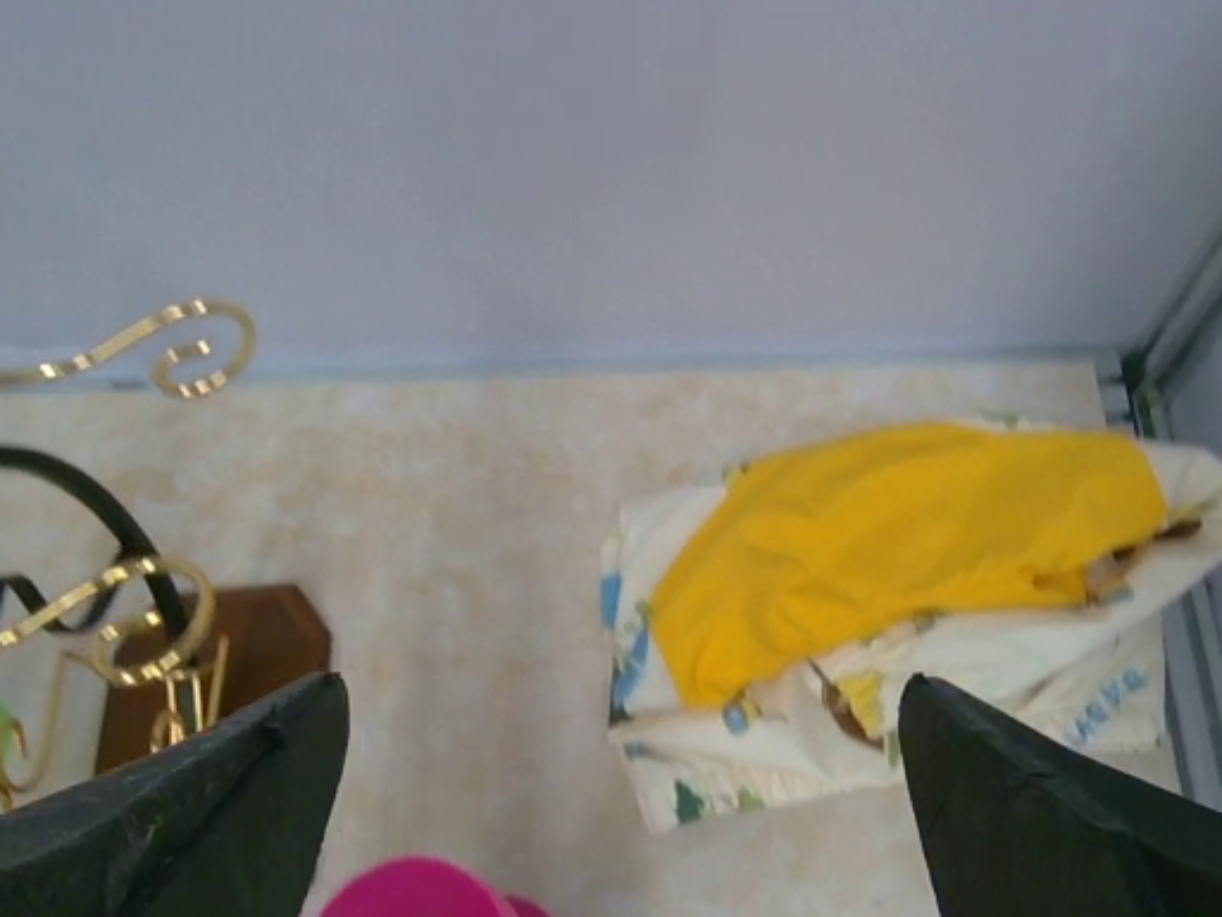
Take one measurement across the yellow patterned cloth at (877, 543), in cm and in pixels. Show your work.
Real size ≈ 27.8 cm
Opposite edges: (648, 608), (1150, 466)
Size in pixels = √((1150 − 648)² + (608 − 466)²) = 522 px
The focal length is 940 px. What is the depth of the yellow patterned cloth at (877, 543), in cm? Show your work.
Distance = focal length × real size ÷ size in pixels = 940 × 27.8 ÷ 522 = 50.1 cm
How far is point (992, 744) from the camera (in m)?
0.111
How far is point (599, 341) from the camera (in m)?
0.651
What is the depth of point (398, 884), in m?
0.370
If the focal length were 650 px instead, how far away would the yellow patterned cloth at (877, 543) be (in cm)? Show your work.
Distance = focal length × real size ÷ size in pixels = 650 × 27.8 ÷ 522 = 34.6 cm
